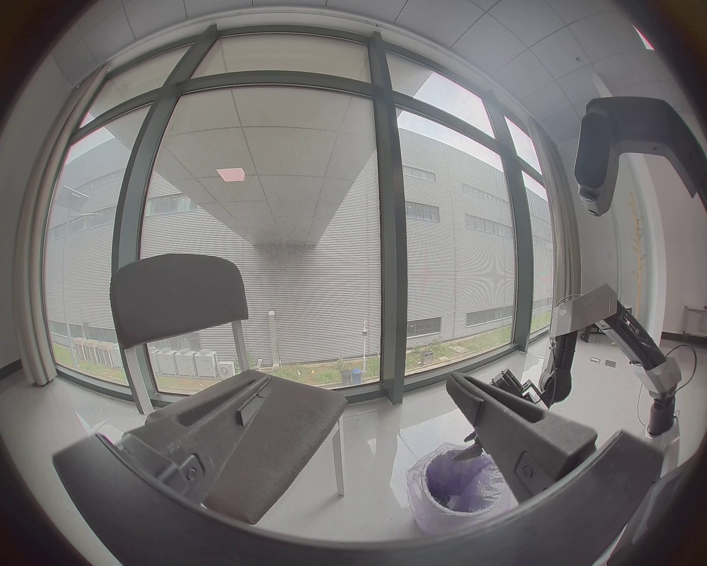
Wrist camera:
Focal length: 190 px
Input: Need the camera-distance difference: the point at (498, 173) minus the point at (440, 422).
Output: 53.2cm
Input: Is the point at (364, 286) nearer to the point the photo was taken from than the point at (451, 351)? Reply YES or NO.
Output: YES
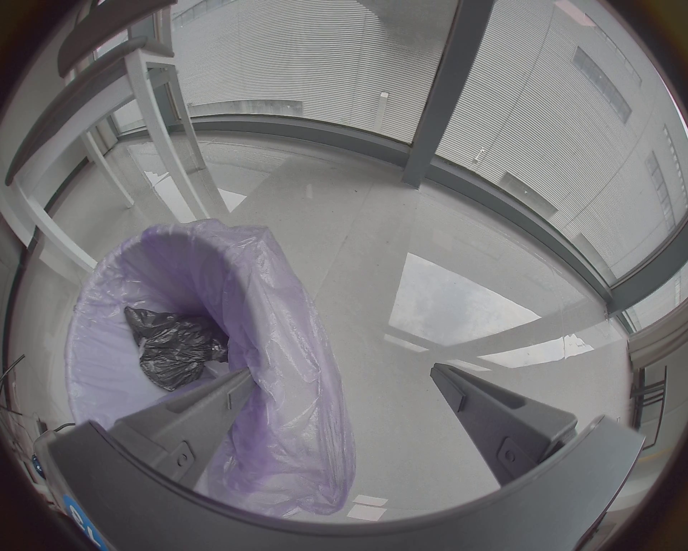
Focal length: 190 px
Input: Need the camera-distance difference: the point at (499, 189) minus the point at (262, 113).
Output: -9.6cm
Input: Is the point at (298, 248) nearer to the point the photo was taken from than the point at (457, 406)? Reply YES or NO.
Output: NO
